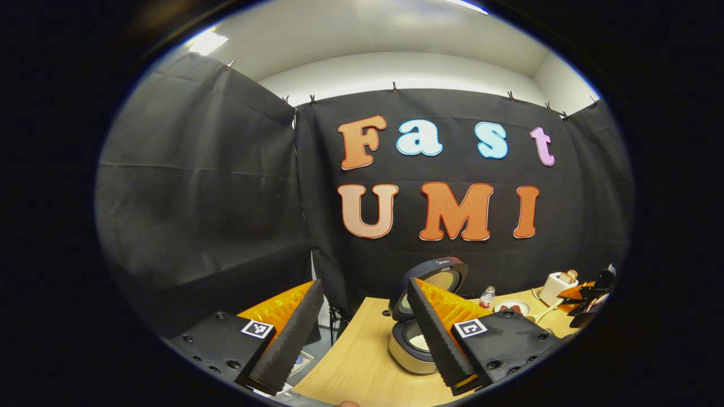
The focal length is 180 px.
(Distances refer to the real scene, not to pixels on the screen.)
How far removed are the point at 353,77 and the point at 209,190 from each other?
1.172 m

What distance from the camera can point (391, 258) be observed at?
0.909 meters

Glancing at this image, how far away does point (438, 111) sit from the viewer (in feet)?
2.647

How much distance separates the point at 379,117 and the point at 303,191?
668 mm

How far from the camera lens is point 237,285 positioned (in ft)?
1.631

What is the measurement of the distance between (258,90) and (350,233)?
1.064m

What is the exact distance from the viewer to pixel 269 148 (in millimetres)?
801

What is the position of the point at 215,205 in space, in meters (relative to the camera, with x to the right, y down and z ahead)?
(-0.519, 0.000, 0.481)

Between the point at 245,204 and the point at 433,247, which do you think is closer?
the point at 245,204

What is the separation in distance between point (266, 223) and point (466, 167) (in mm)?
1006

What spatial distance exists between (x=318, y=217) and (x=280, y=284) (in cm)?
48.8

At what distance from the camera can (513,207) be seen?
0.699 m

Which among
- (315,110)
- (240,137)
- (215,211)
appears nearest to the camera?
(215,211)

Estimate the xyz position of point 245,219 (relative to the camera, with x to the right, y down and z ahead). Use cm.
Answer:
(-47.6, 6.3, 62.0)

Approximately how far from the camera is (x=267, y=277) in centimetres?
66.6

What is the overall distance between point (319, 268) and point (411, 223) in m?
0.668

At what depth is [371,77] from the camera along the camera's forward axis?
3.039 feet

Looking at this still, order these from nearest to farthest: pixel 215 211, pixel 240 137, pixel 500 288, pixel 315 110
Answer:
pixel 215 211, pixel 240 137, pixel 500 288, pixel 315 110

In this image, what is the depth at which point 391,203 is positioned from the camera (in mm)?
887

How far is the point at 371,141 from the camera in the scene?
920mm

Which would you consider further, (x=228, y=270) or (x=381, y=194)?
(x=381, y=194)

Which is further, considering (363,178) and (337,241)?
(337,241)

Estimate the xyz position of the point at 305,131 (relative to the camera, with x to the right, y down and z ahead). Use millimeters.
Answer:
(-373, -544, 1039)
